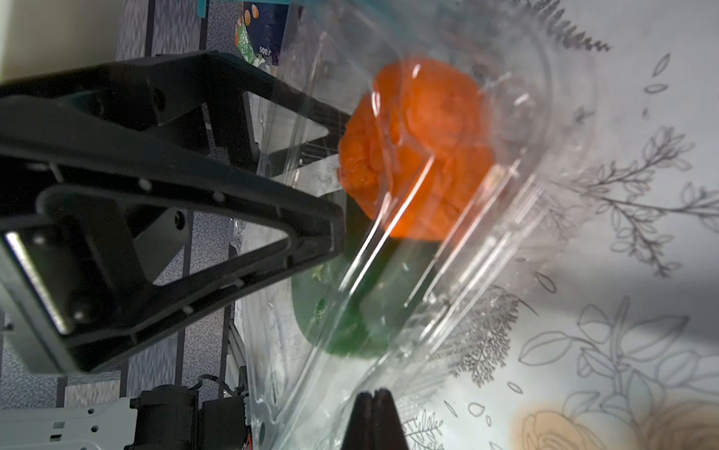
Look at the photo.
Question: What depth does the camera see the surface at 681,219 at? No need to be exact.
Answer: 0.08 meters

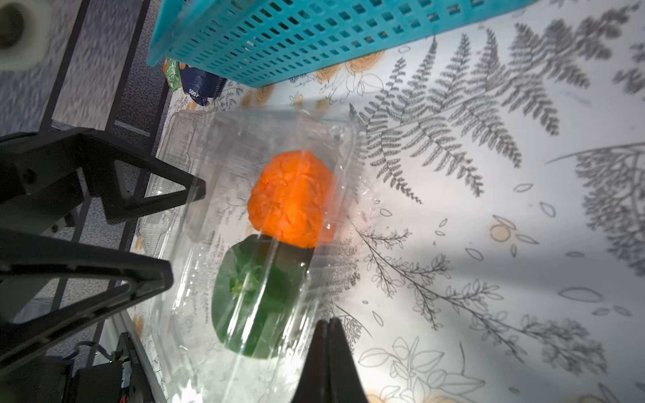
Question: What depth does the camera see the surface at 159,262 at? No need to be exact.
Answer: 0.10 meters

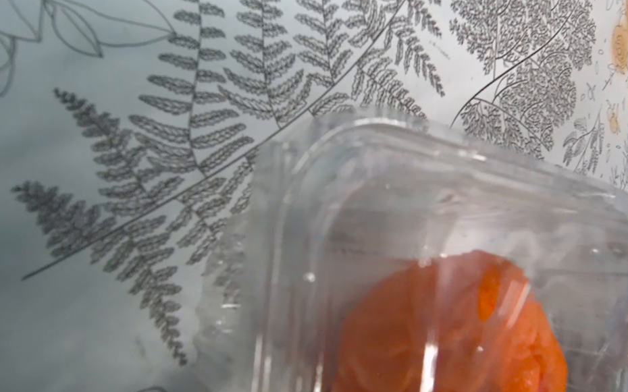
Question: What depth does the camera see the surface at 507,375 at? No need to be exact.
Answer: 0.10 meters

